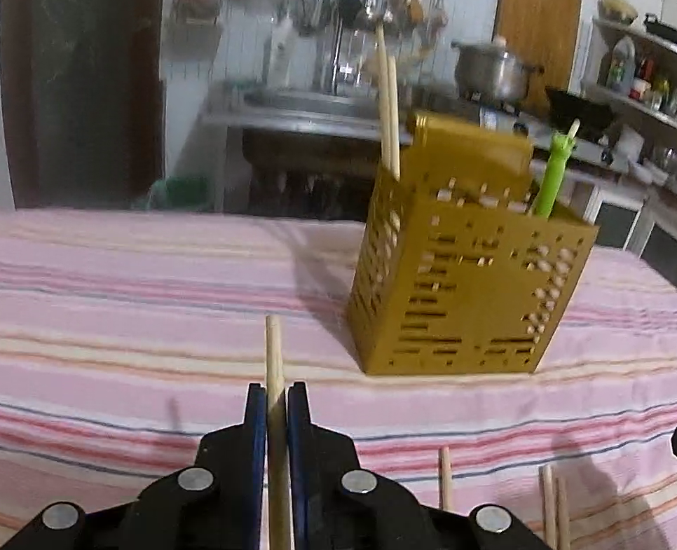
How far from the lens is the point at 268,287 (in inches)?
13.63

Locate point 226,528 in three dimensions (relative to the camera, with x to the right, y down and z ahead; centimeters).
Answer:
(-1.8, 4.4, 6.4)

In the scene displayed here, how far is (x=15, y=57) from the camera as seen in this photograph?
1091 millimetres

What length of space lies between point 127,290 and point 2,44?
1521 millimetres

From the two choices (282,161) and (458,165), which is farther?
(282,161)

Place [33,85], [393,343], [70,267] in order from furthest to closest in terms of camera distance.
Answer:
[33,85] → [70,267] → [393,343]

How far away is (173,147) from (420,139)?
136.7cm

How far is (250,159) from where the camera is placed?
3.554 ft

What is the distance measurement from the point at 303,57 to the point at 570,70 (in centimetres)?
117.6

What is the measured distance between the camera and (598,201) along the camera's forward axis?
1.246m

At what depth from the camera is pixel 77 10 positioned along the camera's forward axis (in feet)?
3.564

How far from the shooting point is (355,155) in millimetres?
1098

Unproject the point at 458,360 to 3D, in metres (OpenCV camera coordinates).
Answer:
(0.087, 0.060, 0.299)

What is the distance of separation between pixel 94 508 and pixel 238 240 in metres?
0.281

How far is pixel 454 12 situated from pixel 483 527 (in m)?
1.685

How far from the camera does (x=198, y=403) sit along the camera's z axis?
236 millimetres

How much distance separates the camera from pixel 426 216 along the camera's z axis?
23.5 centimetres

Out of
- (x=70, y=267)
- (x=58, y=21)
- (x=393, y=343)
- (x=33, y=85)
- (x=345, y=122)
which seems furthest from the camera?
(x=33, y=85)

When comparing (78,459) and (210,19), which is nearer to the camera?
(78,459)

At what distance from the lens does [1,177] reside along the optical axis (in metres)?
1.308

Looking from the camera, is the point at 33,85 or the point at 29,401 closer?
the point at 29,401

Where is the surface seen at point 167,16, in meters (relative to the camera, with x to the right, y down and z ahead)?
(-0.534, -0.877, 1.179)

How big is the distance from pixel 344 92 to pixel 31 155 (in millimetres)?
1202
